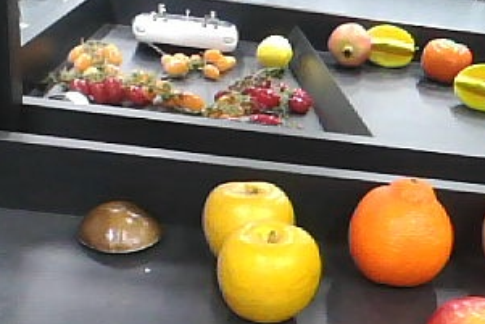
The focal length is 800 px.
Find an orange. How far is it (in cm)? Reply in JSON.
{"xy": [398, 231], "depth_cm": 68.7}
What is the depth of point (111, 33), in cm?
140.0
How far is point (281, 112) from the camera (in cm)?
111.9
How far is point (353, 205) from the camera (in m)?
0.772
